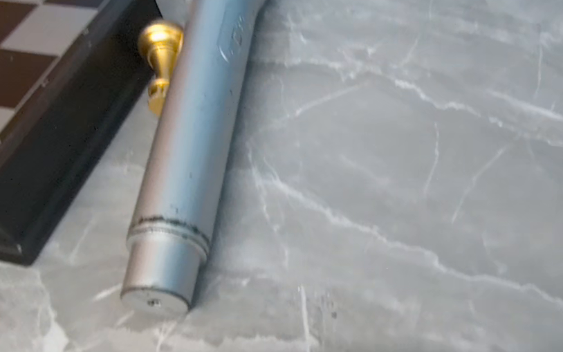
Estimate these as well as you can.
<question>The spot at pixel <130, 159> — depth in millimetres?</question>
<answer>243 mm</answer>
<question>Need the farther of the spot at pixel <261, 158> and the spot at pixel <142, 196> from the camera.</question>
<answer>the spot at pixel <261, 158></answer>
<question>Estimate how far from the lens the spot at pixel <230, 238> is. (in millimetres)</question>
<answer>205 mm</answer>
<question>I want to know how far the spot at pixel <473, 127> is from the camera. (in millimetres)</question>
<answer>223 mm</answer>
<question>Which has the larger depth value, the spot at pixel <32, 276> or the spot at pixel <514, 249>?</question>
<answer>the spot at pixel <32, 276></answer>
